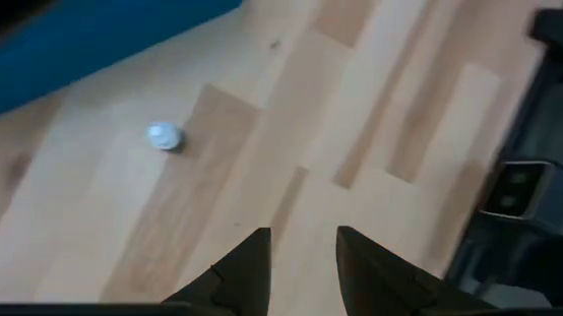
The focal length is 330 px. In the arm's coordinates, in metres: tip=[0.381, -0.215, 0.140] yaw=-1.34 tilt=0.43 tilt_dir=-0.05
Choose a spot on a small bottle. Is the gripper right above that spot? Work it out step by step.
Small bottle: pixel (165, 132)
Where the gripper would land: (266, 223)
Error right in the picture ≈ -0.068 m
Error up in the picture ≈ 0.059 m
Picture right, in the arm's axes = (cos(yaw), sin(yaw)) = (cos(-1.34), sin(-1.34)) = (0.229, -0.973)
Picture up, in the arm's axes = (-sin(yaw), cos(yaw)) = (0.973, 0.229)
Move = error right × picture right + error up × picture up = -0.068 × (0.229, -0.973) + 0.059 × (0.973, 0.229) = (0.042, 0.080) m
Goal = tip + move = (0.381, -0.215) + (0.042, 0.080) = (0.423, -0.135) m
Distance to move = √(0.042² + 0.080²) = 0.090 m
Lined up (within 0.02 m)? 0.090 ≥ 0.02, so no
